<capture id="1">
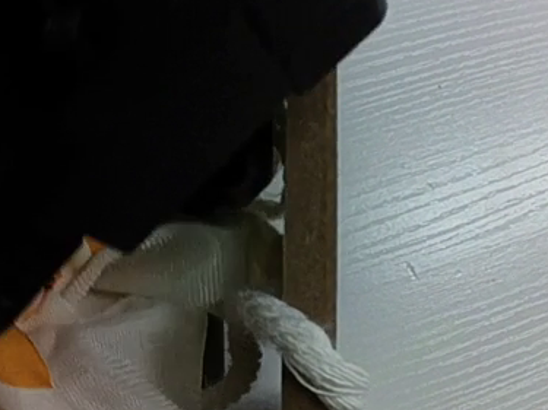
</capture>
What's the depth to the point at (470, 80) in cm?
Roughly 18.9 centimeters.
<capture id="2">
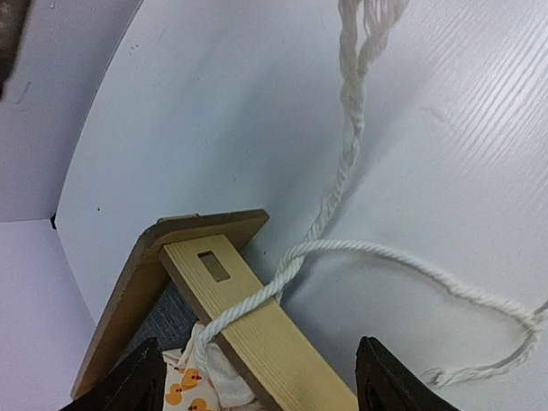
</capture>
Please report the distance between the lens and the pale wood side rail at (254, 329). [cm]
Roughly 16.1 centimeters.
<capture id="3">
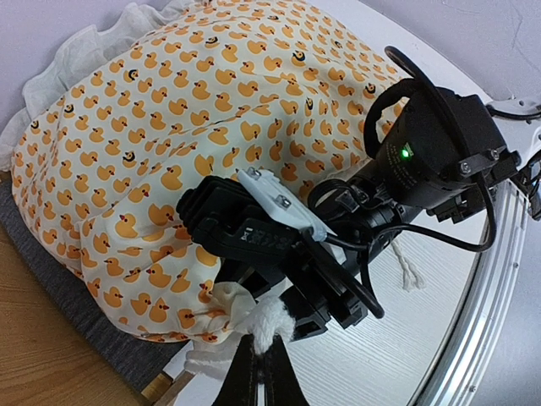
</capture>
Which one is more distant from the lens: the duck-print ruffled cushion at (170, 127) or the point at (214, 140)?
The duck-print ruffled cushion at (170, 127).
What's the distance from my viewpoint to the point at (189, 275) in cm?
Roughly 16.8 centimeters.
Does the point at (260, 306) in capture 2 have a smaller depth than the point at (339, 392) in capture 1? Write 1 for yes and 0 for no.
0
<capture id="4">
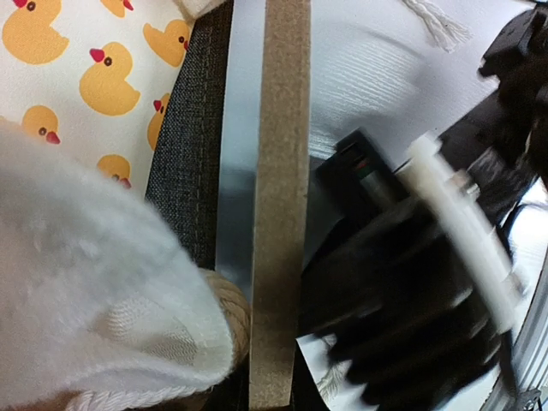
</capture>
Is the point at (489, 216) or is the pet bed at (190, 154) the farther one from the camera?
The pet bed at (190, 154).
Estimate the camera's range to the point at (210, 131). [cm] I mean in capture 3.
Roughly 20.5 centimeters.
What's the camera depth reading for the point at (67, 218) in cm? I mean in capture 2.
Roughly 48.6 centimeters.
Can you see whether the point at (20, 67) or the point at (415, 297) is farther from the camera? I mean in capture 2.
The point at (20, 67).
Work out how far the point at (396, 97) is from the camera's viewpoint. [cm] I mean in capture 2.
Roughly 18.4 centimeters.
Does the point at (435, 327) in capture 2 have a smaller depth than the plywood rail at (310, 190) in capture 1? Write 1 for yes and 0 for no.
0
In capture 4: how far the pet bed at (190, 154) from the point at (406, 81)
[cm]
Roughly 15.6 centimeters.
